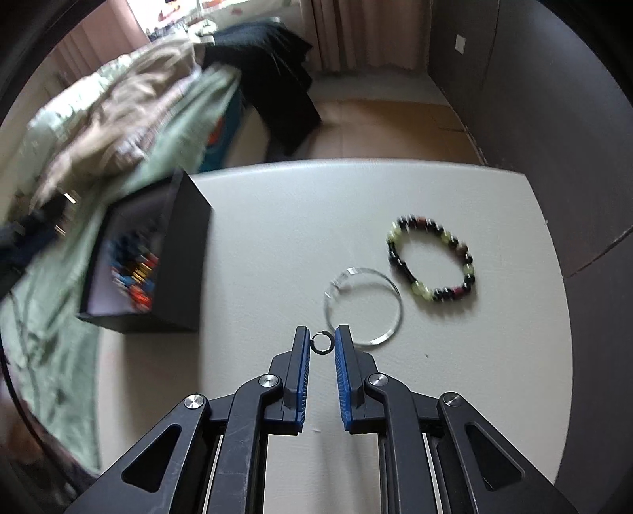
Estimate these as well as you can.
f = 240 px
point (169, 270) depth from viewpoint - 13.8 centimetres
point (346, 69) or point (155, 155) farther away - point (346, 69)
less depth (point (149, 109) vs point (197, 307)) - point (197, 307)
point (259, 390) distance from lens - 7.0 centimetres
point (179, 112) distance to camera - 33.3 centimetres
